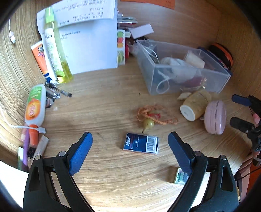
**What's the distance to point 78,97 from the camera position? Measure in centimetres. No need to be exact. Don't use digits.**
nineteen centimetres

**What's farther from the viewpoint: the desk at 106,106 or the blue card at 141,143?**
the desk

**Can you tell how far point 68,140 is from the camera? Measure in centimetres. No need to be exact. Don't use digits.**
thirteen centimetres

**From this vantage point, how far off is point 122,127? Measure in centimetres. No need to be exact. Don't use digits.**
sixteen centimetres

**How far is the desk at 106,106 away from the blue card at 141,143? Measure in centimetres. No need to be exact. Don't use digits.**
nine centimetres

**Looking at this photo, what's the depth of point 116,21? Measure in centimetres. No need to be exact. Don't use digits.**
seventeen centimetres

